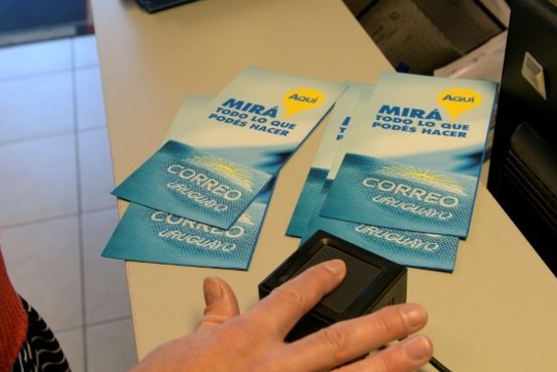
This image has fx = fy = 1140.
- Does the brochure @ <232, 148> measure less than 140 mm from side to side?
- Yep.
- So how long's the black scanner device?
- 101 mm.
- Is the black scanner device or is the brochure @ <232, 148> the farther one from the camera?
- The brochure.
